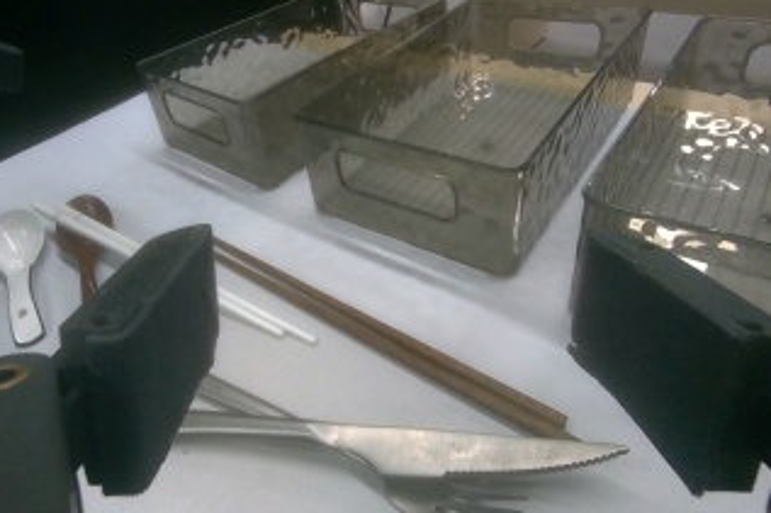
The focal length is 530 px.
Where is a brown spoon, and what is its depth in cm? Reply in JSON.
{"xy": [76, 246], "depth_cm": 37.0}
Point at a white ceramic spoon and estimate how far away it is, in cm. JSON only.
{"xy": [13, 237], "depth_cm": 39.0}
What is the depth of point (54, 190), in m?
0.455
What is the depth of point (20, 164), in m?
0.500
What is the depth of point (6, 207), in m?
0.442
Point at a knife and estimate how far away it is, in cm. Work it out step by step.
Location: (402, 451)
Edge pixels: (399, 476), (403, 430)
Size in pixels = sqrt((403 - 399)**2 + (476 - 430)**2) = 46 px
True size ~ 1.8 cm
Depth = focal length * true size / size in pixels = 530 * 1.8 / 46 = 20.7 cm
